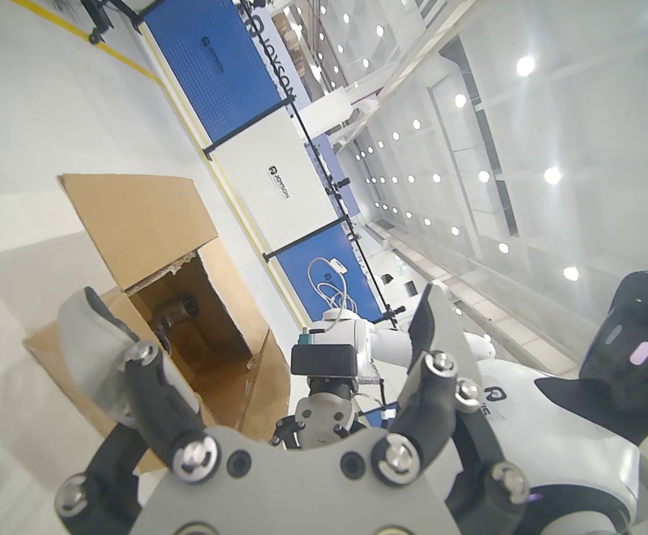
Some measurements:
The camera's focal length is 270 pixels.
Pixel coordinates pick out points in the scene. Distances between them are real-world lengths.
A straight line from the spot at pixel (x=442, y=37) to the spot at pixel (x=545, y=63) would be 1863 mm long.
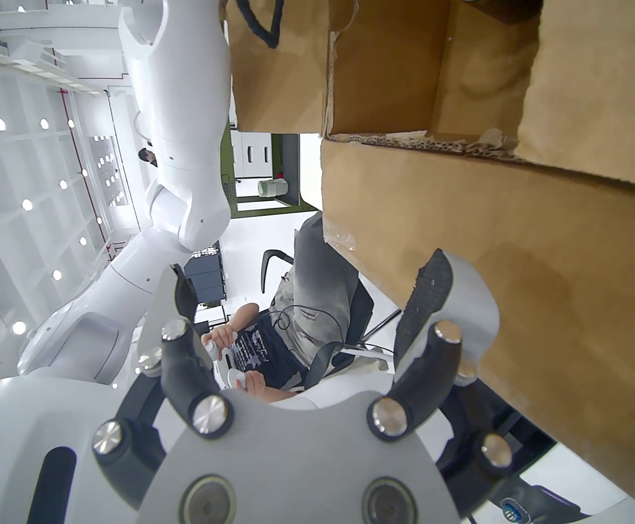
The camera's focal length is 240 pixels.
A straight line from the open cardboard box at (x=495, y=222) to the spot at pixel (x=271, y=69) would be 264 mm long.
